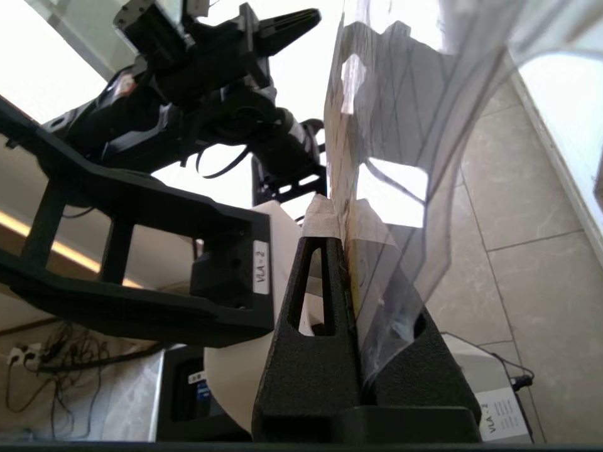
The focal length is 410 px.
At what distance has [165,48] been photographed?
0.465 meters

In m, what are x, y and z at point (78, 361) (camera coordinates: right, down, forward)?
(-1.061, 0.643, 1.957)

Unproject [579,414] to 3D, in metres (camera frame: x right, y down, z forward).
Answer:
(0.731, 0.495, 1.064)

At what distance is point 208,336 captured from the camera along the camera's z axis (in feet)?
0.816

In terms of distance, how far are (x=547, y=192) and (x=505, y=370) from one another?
0.720 metres

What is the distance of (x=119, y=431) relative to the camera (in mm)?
1604

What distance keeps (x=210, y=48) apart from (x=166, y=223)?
28.1cm

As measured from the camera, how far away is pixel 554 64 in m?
1.168

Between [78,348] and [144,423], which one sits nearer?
[144,423]

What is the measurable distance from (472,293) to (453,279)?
0.075 meters

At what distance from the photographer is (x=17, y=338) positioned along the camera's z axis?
228.6 cm

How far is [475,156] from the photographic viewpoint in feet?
5.203

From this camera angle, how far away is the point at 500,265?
4.407 ft

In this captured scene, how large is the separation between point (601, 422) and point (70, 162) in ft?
4.338

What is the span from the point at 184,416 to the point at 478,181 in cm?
137.7

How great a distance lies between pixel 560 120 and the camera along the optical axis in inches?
49.57

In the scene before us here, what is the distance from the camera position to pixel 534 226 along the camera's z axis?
4.437 ft

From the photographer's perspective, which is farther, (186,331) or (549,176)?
(549,176)

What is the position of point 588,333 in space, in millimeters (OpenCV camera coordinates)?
(810, 302, 1141)

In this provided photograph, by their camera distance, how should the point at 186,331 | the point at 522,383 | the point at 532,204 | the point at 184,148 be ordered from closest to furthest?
the point at 186,331
the point at 184,148
the point at 522,383
the point at 532,204

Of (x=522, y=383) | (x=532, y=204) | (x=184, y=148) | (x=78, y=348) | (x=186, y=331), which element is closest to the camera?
(x=186, y=331)

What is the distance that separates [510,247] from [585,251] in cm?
20.9

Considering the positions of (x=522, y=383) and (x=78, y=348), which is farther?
(x=78, y=348)
